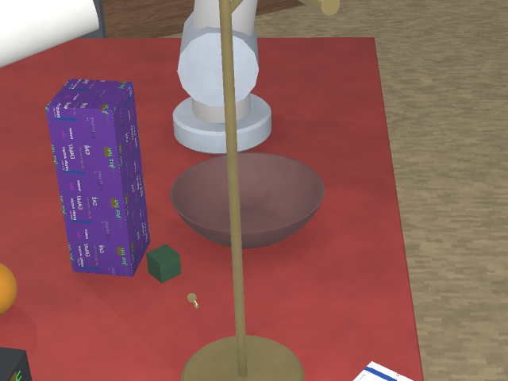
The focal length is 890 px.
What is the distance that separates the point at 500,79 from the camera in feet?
9.696

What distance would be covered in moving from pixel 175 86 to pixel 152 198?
332 mm

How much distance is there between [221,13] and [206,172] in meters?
0.468

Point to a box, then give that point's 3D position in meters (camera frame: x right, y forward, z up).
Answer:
[100,175], at (-0.159, 0.924, 0.015)

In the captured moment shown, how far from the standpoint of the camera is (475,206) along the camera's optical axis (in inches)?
90.72

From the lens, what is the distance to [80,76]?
1.455 m

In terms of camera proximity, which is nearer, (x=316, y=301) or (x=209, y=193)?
(x=316, y=301)

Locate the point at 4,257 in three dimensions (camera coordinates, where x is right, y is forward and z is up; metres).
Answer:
(-0.287, 1.027, -0.077)

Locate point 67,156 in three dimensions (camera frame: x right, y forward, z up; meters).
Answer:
(-0.192, 0.919, 0.035)

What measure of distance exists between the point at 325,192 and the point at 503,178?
1.420 m

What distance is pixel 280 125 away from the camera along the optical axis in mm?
1287

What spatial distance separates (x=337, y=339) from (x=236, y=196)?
24.0 cm

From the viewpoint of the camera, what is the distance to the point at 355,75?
1.426m

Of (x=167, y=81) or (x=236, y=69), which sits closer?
(x=236, y=69)

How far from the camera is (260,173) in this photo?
1112 mm

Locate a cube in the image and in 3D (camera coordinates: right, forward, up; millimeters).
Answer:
(163, 263), at (-97, 967, -79)

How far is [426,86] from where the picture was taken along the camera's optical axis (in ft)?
9.596

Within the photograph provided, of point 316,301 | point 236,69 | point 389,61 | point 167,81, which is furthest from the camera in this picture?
point 389,61

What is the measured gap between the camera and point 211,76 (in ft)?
3.833
